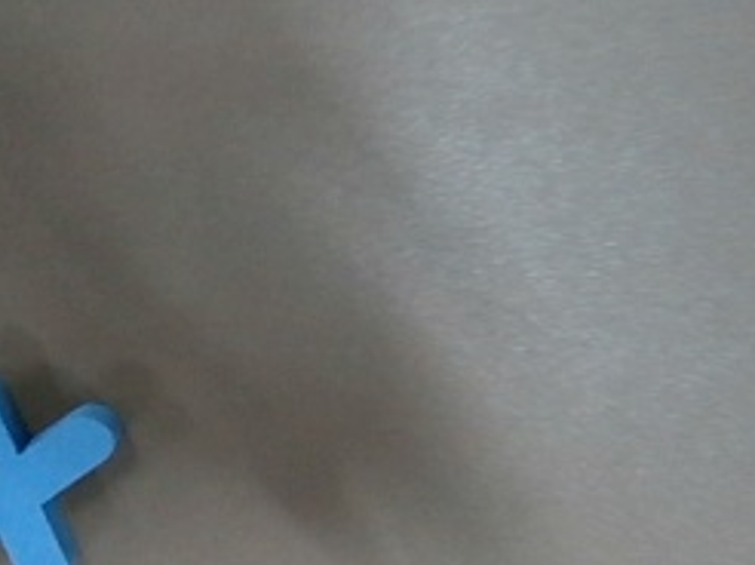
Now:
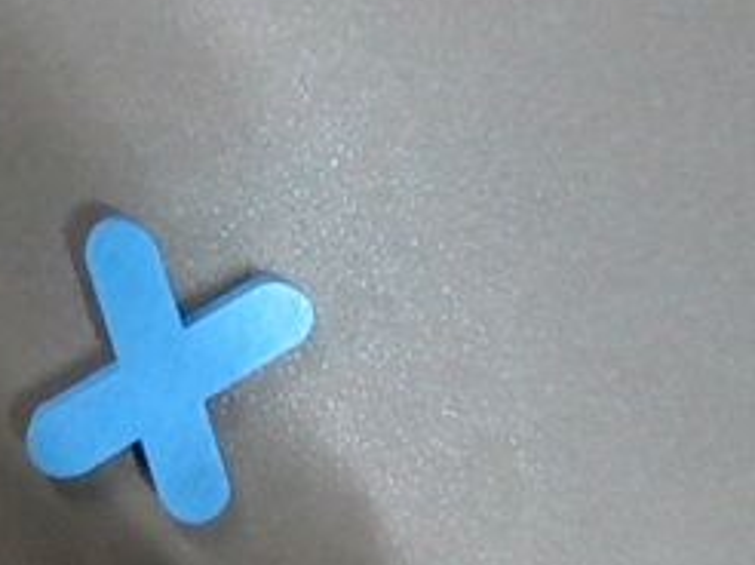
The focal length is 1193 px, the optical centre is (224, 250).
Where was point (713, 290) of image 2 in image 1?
[452, 385]
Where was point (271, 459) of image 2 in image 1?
[111, 535]
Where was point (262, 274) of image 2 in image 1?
[83, 405]
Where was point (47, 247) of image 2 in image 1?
out of view
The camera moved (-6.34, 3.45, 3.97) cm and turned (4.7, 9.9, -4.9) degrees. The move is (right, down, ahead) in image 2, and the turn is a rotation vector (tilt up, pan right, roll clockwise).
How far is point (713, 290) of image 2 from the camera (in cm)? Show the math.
In image 1: (452, 385)
Lens distortion: small
Without the rotation = (452, 385) rotated by (-4.7, -9.9, 4.9) degrees = (228, 492)
Shift in x = 228 − 713 = -485 px
Pixels from centre = 228 − 224 = 4 px
Depth = (focal length × move right − pixels from centre × move ahead) / shift = (1193 × (-6.34) − 4 × 3.97) / (-485) = (-7563.62 − 15.88) / (-485) = -7579.5 / (-485) = 15.6 cm
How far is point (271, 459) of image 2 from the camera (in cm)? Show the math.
In image 1: (111, 535)
Lens distortion: small
Without the rotation = (111, 535) rotated by (-4.7, -9.9, 4.9) degrees = (-138, 632)
Shift in x = -138 − 271 = -409 px
Pixels from centre = -138 − 224 = -362 px
Depth = (focal length × move right − pixels from centre × move ahead) / shift = (1193 × (-6.34) − (-362) × 3.97) / (-409) = (-7563.62 − (-1437.14)) / (-409) = -6126.48 / (-409) = 15.0 cm
